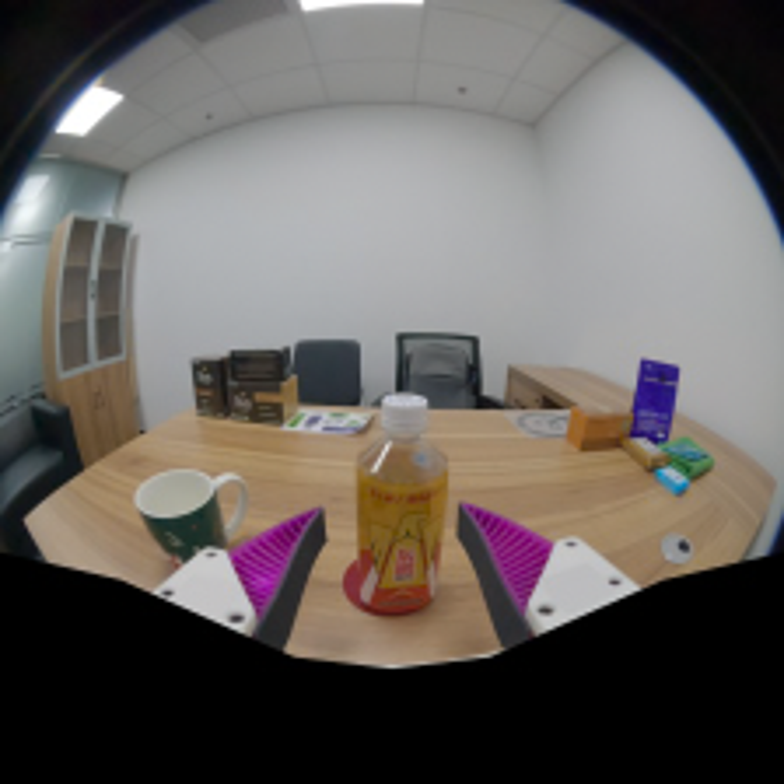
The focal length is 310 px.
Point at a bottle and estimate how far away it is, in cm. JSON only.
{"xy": [400, 502], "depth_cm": 16.7}
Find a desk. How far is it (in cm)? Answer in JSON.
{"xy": [561, 474], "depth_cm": 44.4}
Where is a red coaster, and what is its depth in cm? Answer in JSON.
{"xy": [351, 586], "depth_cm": 22.9}
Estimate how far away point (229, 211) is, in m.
1.562
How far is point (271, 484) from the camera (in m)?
0.407
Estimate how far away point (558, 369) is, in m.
1.526
